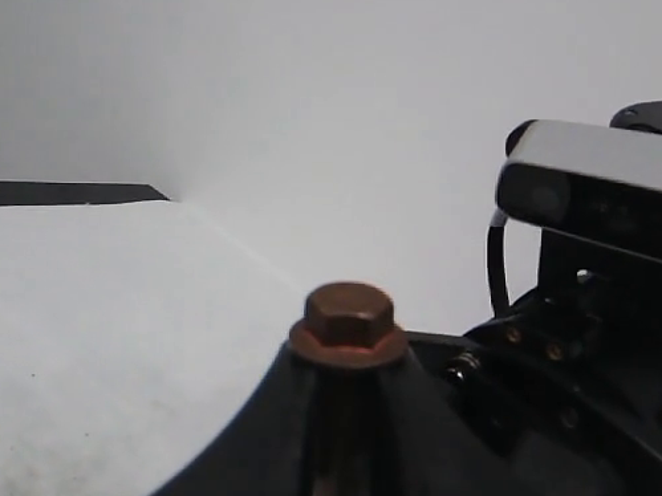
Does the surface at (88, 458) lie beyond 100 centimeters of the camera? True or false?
false
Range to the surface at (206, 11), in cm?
The camera is 82.2 centimeters from the surface at (206, 11).
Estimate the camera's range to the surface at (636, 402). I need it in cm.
Roughly 18.4 centimeters from the viewpoint.
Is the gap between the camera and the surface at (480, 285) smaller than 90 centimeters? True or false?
true
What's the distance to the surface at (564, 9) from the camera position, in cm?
Looks like 64.1 centimeters.
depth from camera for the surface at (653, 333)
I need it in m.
That's 0.203 meters.
